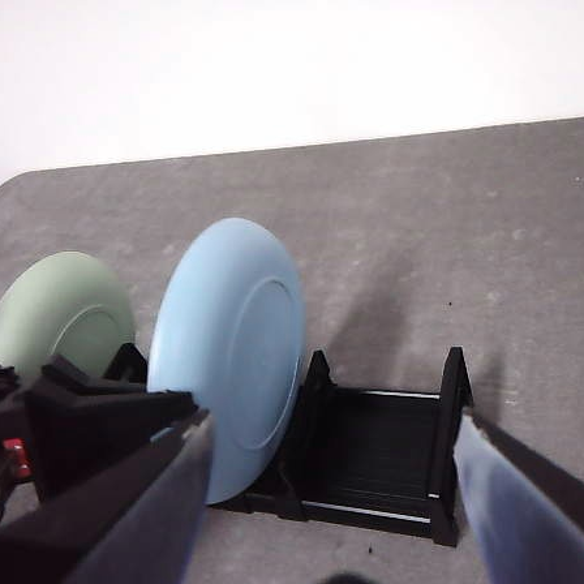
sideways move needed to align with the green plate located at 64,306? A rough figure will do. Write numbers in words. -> left by twenty-one centimetres
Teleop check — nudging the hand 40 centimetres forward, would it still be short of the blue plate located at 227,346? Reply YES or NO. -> NO
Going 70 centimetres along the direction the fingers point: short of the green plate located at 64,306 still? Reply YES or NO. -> NO
